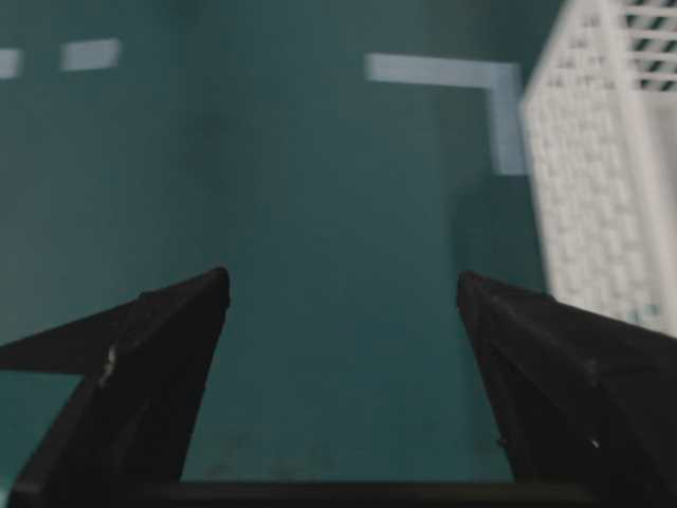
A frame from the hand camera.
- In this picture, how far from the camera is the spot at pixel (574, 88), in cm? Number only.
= 31.7
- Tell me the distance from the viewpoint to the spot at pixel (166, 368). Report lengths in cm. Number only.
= 11.2
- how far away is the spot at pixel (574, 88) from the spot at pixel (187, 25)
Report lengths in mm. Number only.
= 215
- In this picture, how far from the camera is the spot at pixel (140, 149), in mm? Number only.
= 364
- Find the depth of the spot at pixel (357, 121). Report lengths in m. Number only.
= 0.383
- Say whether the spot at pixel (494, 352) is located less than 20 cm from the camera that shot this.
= Yes
